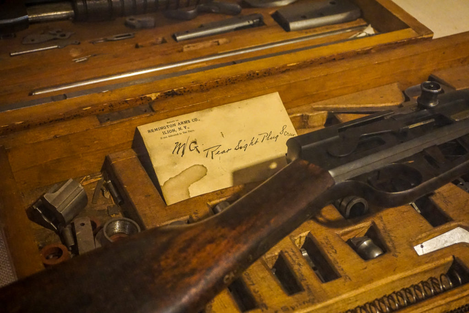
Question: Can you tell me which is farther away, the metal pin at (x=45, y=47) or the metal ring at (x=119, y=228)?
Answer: metal pin

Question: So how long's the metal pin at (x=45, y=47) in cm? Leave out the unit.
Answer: 9.1

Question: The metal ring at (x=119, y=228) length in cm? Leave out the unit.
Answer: 3.6

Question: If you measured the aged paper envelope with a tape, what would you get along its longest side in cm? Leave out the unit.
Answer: 16.2

